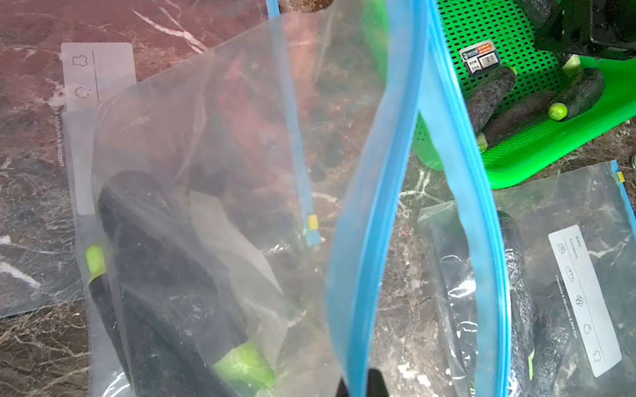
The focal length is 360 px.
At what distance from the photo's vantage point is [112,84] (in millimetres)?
332

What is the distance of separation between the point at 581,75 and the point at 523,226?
0.20m

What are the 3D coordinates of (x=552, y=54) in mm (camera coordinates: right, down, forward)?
(317, -183, 442)

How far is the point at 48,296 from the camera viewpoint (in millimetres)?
301

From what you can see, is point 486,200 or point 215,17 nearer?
point 486,200

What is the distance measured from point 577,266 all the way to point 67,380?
0.48 m

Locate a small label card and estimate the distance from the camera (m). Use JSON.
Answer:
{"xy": [482, 56], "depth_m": 0.414}

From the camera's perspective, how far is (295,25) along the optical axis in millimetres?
367

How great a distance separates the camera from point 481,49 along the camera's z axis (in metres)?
0.42

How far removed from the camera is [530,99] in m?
0.38

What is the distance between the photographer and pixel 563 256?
0.36m

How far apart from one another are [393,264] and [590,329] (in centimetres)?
22.1

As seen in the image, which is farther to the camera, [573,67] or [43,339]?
[573,67]

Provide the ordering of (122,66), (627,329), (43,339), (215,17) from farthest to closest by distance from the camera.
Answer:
(627,329), (215,17), (122,66), (43,339)

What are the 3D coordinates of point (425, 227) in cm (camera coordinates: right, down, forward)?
(11.5, 2.8, 37.1)

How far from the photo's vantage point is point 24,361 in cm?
29.3

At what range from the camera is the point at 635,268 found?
16.59 inches

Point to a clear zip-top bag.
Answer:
(220, 126)

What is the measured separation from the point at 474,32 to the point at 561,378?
384 millimetres
